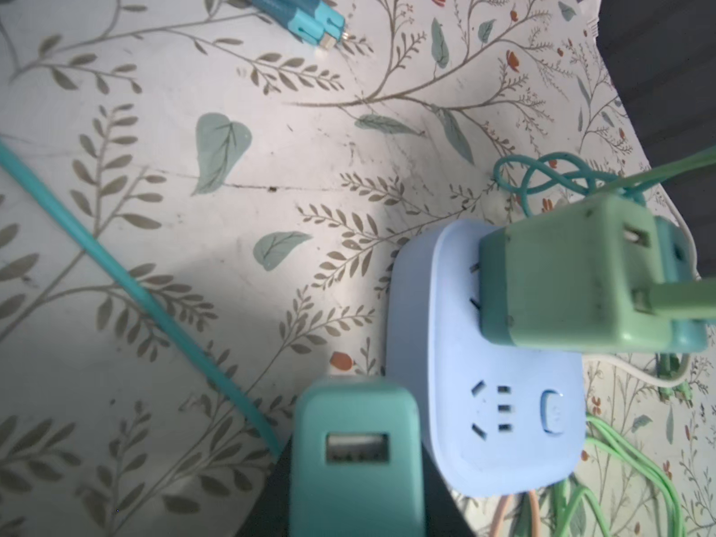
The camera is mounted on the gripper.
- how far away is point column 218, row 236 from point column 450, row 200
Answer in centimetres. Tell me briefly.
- Around 11.9 cm.
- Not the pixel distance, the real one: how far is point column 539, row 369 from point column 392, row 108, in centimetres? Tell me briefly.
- Around 13.3 cm, point to point.
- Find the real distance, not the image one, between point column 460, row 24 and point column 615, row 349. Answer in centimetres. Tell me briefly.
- Close to 20.4 cm.
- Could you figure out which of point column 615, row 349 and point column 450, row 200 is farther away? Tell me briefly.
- It would be point column 450, row 200.
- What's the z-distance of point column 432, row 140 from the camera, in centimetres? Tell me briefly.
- About 16.6 cm from the camera.
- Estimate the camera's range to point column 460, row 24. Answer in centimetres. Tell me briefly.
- 19.6 cm, roughly.
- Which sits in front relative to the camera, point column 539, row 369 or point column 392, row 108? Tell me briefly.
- Point column 539, row 369, it seems.
